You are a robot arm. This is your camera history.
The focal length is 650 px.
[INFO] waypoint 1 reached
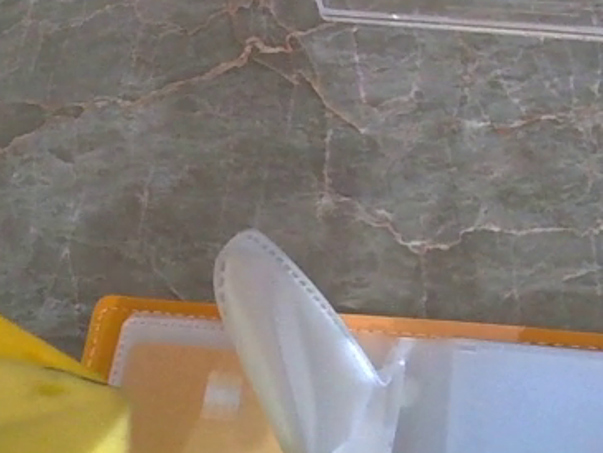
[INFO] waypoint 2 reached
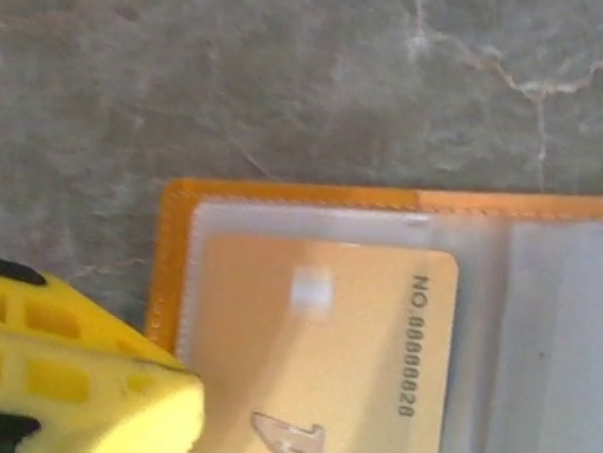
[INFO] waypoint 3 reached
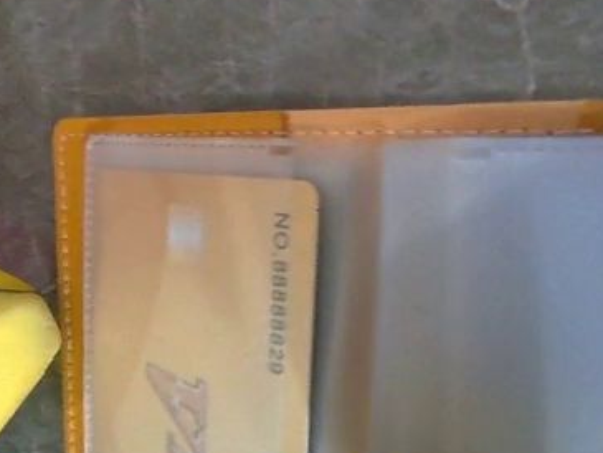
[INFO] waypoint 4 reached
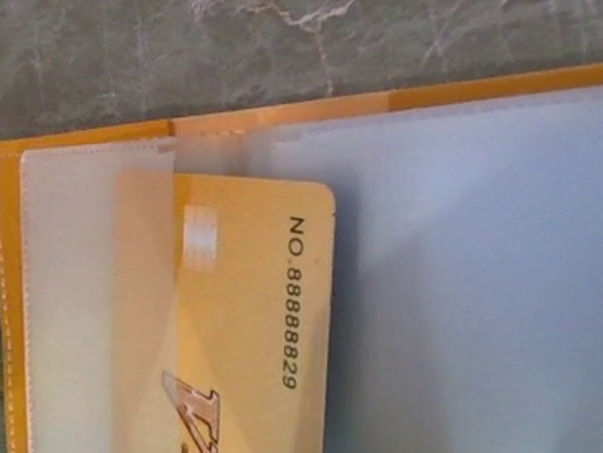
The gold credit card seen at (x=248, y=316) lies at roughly 0.098 meters from the camera.
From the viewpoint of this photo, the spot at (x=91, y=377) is 0.131 meters away.
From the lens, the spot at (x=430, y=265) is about 0.087 meters away.
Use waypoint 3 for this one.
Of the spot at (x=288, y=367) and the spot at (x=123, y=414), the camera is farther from the spot at (x=123, y=414).
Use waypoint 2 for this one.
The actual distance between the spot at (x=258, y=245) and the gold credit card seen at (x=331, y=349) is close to 0.027 meters.
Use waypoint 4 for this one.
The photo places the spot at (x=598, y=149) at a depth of 0.075 meters.
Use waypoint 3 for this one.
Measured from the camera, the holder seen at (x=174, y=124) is 0.120 meters away.
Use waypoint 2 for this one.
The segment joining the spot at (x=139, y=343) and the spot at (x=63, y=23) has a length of 0.107 meters.
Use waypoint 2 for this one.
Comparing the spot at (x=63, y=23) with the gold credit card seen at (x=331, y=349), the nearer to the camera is the gold credit card seen at (x=331, y=349).
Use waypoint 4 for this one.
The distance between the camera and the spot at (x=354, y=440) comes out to 0.096 meters.
